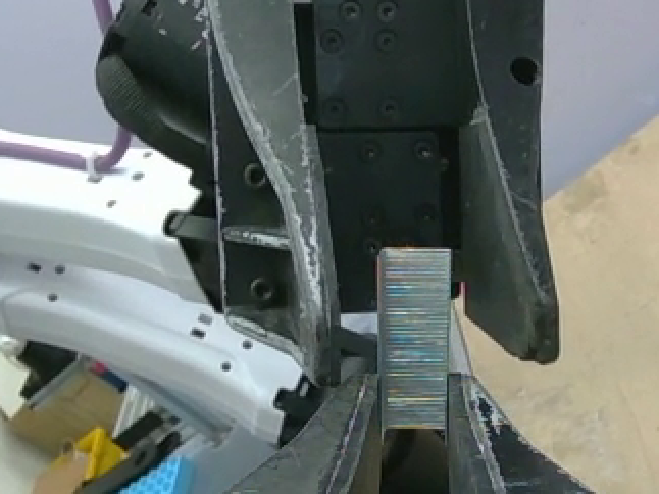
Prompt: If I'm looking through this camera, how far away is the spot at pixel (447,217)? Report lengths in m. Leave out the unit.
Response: 0.223

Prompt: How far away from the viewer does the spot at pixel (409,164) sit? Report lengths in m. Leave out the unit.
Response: 0.221

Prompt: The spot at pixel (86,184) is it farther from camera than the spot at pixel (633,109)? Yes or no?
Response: no

